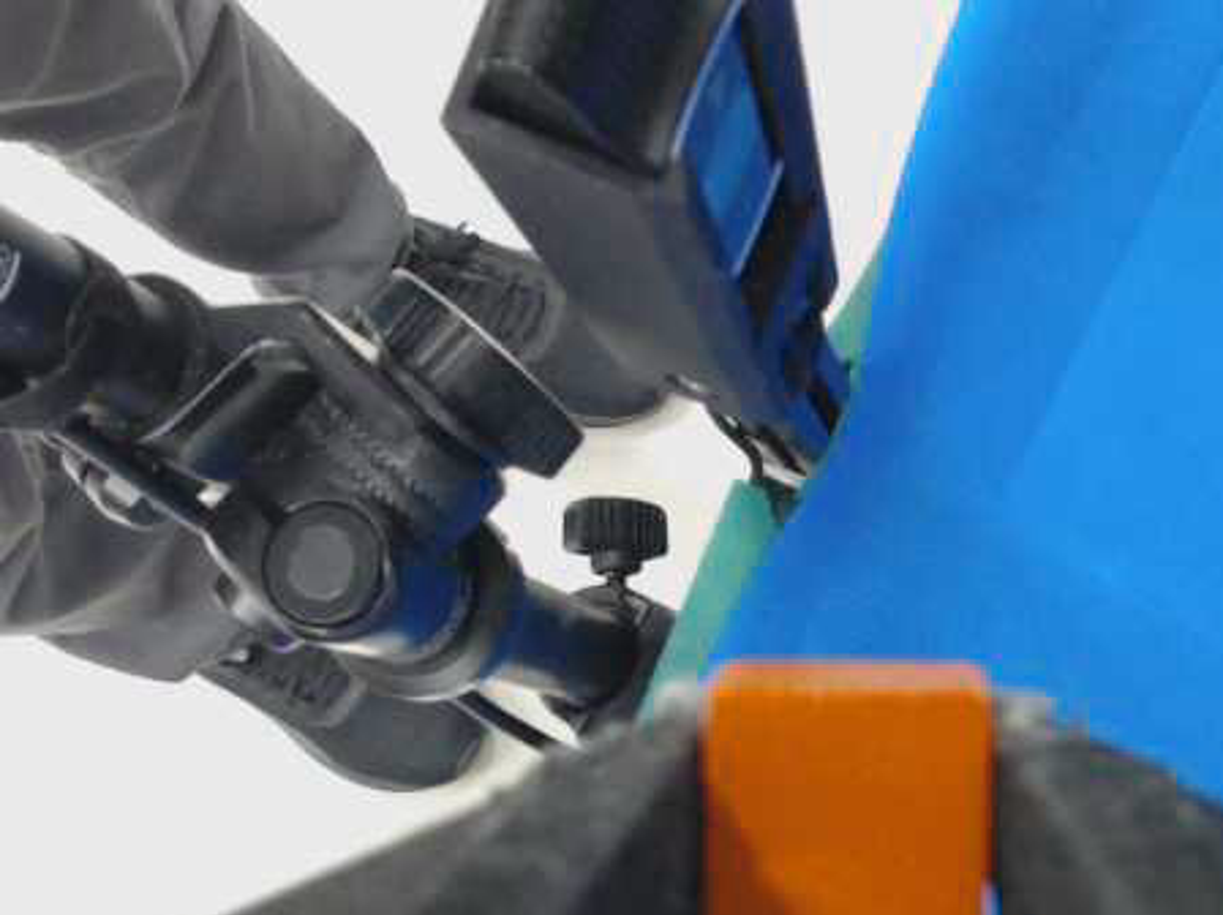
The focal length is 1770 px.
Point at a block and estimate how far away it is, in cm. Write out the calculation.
Location: (848, 812)
Endpoints: (706, 816), (992, 816)
Apparent size = 992 - 706 = 286 px
Physical size: about 2.3 cm
Depth = focal length * physical size / apparent size = 1770 * 2.3 / 286 = 14.2 cm
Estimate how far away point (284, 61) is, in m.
1.243
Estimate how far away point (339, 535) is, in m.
0.293
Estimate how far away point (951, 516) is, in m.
0.426
